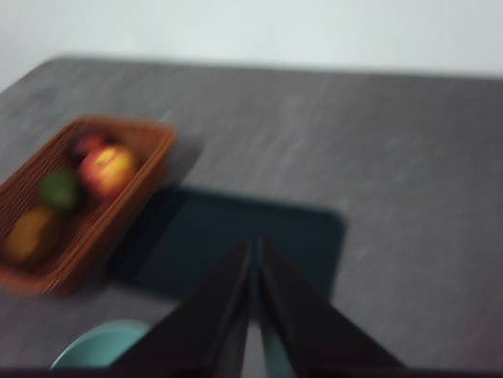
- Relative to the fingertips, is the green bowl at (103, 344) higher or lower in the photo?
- The green bowl at (103, 344) is lower in the photo.
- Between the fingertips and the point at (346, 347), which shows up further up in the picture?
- The fingertips are further up in the picture.
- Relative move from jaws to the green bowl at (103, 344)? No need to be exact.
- Head 14 cm to the left, 24 cm down and 20 cm forward.
